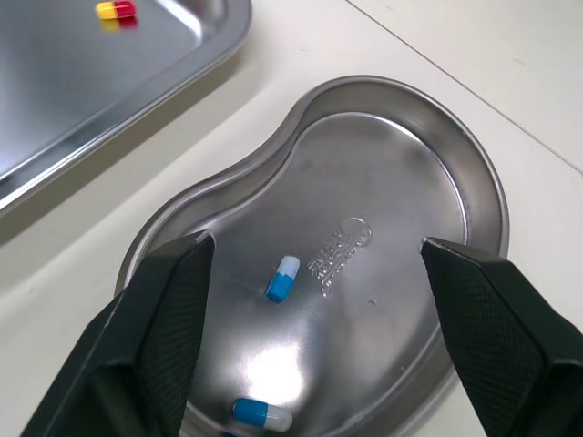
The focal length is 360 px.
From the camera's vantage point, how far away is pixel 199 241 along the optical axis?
0.301 ft

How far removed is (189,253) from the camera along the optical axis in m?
0.081

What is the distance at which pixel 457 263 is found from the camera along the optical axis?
82mm

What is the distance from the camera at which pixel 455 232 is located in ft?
0.578

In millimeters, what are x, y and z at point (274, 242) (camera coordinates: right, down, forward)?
(-8, 10, 157)

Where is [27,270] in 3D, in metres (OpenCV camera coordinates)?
(-0.098, 0.019, 0.130)

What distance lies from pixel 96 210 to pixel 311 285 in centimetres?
9.4

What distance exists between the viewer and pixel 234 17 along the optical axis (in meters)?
0.170

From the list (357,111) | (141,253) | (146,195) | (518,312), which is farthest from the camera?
(357,111)

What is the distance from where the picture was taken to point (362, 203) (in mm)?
174

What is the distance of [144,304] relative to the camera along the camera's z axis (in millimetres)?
63

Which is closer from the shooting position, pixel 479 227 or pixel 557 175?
pixel 479 227

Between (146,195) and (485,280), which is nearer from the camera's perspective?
(485,280)

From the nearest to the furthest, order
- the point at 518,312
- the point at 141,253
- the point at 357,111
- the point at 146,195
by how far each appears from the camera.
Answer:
the point at 518,312 < the point at 141,253 < the point at 146,195 < the point at 357,111

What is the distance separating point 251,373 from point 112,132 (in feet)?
0.358

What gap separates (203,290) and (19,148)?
0.115 metres

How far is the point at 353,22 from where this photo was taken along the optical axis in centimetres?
22.5

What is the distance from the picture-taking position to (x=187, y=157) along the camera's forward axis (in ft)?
0.532

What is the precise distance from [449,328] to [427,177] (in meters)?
0.115

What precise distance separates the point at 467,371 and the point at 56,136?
0.563ft

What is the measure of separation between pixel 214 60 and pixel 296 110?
0.143 feet

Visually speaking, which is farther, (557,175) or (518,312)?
(557,175)

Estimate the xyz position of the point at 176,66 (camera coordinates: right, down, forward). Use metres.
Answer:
(-0.053, -0.069, 0.160)
